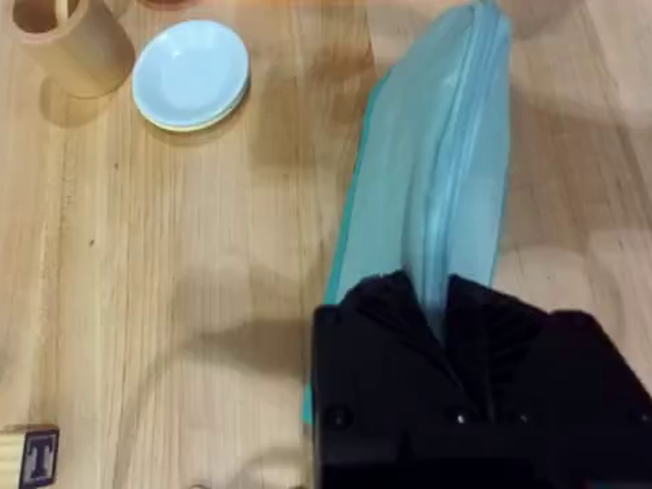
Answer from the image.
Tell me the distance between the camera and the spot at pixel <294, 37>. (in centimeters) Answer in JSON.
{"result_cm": 33.7}
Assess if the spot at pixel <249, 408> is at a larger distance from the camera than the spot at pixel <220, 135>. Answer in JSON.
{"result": false}
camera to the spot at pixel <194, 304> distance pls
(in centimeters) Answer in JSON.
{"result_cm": 28.9}
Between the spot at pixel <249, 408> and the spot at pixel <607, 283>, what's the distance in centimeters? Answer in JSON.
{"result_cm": 20.5}
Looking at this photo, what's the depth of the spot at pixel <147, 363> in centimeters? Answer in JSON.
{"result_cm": 28.2}
